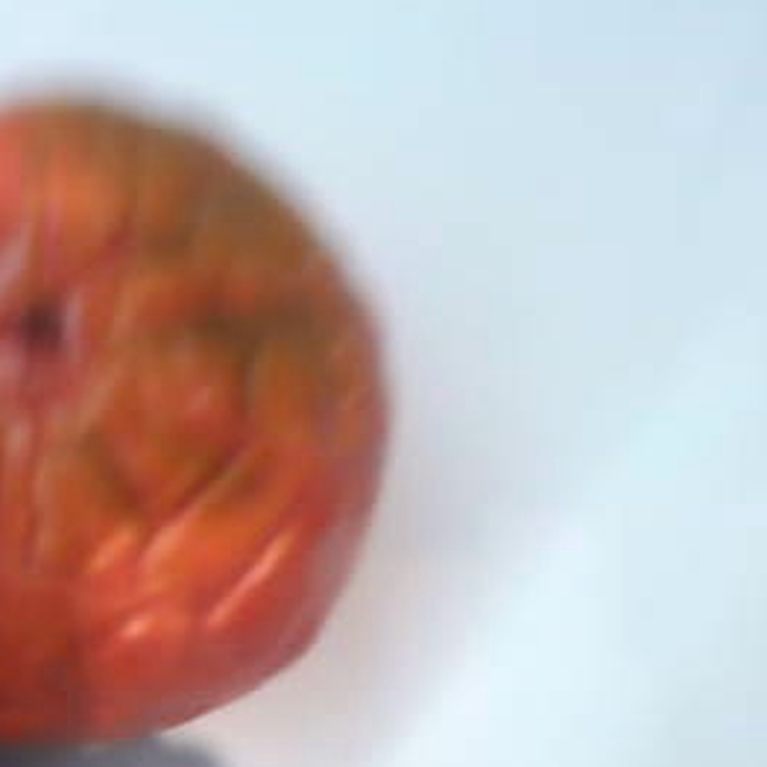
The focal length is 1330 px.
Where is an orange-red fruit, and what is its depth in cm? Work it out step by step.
Location: (77, 390)
Edge pixels: (73, 103), (73, 736)
Apparent span = 736 - 103 = 633 px
True span ~ 6.5 cm
Depth = focal length * true span / apparent span = 1330 * 6.5 / 633 = 13.7 cm
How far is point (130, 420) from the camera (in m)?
0.13
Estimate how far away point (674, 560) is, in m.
0.21
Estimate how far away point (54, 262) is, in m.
0.13
